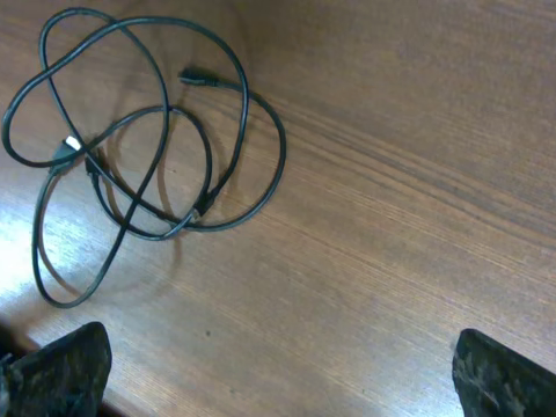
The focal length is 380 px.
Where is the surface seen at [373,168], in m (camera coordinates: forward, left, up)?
(0.334, -0.085, 0.036)

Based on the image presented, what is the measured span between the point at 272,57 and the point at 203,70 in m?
0.074

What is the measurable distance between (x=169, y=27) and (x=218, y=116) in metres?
0.117

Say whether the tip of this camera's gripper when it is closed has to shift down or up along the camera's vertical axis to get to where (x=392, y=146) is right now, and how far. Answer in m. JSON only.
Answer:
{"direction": "up", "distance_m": 0.090}

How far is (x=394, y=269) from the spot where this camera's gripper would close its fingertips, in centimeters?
25.0

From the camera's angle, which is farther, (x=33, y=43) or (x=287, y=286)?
(x=33, y=43)

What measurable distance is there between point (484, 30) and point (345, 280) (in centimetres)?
24.8

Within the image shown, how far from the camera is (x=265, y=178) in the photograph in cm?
36.0

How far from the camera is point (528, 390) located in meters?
0.067

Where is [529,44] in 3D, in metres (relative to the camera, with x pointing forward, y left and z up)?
(0.308, -0.211, 0.138)

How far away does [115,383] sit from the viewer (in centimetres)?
38.9

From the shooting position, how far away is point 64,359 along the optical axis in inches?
2.98

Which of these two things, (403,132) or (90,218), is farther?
(90,218)

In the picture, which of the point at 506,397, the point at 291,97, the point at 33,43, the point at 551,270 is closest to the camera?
the point at 506,397

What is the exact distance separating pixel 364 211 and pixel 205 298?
173 millimetres

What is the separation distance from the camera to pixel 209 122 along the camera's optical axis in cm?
37.9

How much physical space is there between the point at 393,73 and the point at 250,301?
0.247m

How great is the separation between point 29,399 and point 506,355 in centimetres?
9.1

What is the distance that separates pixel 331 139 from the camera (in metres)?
0.346

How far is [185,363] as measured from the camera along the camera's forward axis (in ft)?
1.211

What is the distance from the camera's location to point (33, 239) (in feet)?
1.401

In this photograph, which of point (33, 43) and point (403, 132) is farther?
point (33, 43)

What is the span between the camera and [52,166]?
1.380 ft

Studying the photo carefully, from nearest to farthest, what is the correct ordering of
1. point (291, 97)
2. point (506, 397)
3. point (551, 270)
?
point (506, 397), point (551, 270), point (291, 97)

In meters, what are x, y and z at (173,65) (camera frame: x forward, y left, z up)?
(0.395, 0.110, 0.150)

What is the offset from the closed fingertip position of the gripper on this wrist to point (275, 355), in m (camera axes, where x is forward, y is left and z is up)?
(0.251, 0.004, -0.100)

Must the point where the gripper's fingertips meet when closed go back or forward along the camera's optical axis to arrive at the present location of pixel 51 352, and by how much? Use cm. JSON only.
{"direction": "back", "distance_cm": 2.0}
